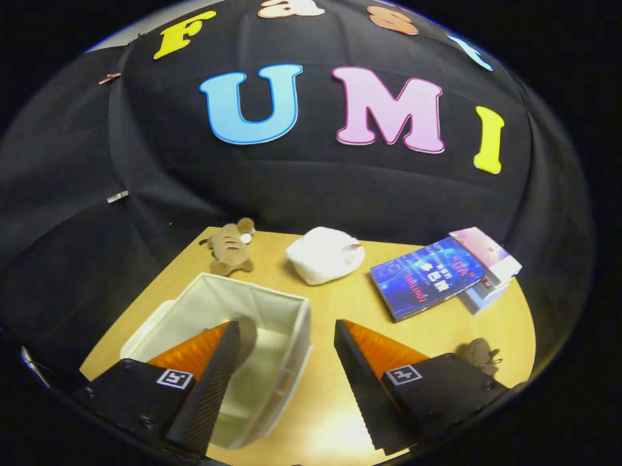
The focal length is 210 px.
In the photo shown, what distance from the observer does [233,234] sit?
0.605m

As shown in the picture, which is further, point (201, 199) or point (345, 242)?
point (201, 199)

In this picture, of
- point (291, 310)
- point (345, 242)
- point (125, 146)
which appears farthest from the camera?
point (125, 146)

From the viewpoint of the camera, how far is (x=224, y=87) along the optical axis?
478 mm

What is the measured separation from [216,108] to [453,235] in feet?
2.823

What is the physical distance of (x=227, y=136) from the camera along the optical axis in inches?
22.89

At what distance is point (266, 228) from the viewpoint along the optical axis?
794 millimetres

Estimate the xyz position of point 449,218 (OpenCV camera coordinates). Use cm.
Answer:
(52.5, -6.8, 68.1)

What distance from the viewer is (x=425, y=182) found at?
616mm

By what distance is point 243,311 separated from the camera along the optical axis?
358 mm

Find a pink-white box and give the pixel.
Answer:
[487,255]

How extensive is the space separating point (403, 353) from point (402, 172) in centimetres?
64.4

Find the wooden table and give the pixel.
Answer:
(341, 401)

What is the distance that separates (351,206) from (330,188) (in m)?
0.103

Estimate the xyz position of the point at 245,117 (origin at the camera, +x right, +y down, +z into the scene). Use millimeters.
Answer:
(-188, -413, 542)

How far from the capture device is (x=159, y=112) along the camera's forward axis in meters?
0.521

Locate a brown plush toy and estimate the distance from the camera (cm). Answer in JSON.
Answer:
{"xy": [231, 249], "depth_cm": 53.8}

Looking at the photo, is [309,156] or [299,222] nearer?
[309,156]

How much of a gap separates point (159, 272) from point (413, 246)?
108.9 centimetres

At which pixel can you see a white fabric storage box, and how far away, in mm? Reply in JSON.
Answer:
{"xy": [283, 301], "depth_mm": 295}

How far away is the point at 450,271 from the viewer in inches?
16.62

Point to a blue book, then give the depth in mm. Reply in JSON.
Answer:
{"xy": [426, 278], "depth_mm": 430}
